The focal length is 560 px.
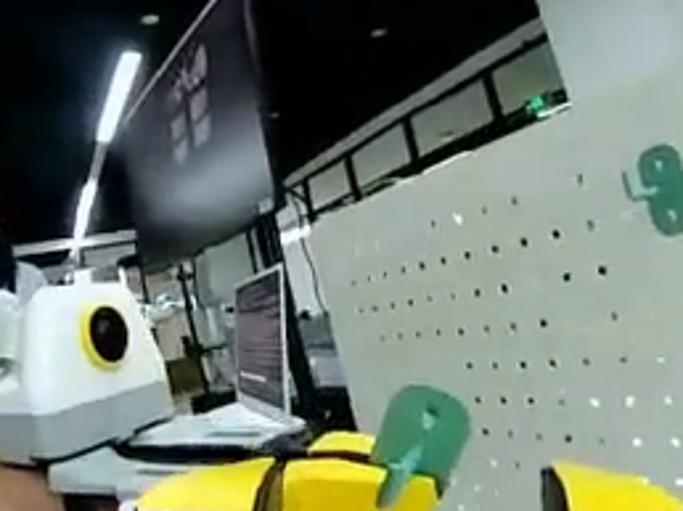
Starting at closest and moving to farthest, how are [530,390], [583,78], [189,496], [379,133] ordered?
[189,496], [530,390], [583,78], [379,133]

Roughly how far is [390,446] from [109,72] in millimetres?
3587

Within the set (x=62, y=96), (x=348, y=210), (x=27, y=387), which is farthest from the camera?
(x=62, y=96)

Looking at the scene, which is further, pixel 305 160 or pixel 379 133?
pixel 305 160

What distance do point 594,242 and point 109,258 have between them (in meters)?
5.943

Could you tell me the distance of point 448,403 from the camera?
0.161 m

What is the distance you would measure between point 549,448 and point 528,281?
114mm

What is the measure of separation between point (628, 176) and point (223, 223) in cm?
64.2

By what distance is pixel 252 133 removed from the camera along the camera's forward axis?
719 mm

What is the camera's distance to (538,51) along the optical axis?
3.498m

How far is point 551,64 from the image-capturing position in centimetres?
342.9

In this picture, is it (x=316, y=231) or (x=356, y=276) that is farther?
(x=316, y=231)

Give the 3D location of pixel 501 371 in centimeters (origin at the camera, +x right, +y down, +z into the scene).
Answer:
(10.7, 8.0, 36.3)

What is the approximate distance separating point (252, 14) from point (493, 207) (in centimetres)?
52.0

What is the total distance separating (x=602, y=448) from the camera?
0.299 metres

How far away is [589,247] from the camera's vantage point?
0.943ft

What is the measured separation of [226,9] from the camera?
0.748 meters

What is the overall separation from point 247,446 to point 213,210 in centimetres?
67.4

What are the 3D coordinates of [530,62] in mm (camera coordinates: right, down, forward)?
(1309, -1342, 3580)

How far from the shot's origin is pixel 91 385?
19.4 cm

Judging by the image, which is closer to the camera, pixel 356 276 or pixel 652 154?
pixel 652 154

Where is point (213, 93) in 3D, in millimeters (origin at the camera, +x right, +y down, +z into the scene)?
(-196, -238, 801)

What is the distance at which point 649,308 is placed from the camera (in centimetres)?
25.9
